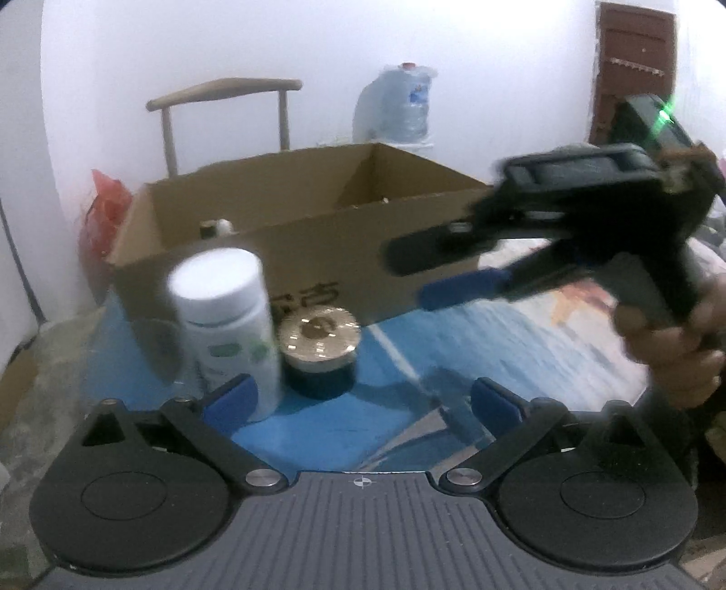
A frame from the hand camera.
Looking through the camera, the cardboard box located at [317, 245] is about 21.8cm away.
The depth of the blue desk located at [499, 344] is 27.1cm.
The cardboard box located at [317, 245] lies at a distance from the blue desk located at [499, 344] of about 17.0cm.
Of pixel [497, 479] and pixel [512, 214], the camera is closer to pixel [497, 479].
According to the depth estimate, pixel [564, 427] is 7.8cm from the camera.
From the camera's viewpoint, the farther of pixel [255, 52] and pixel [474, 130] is pixel [474, 130].
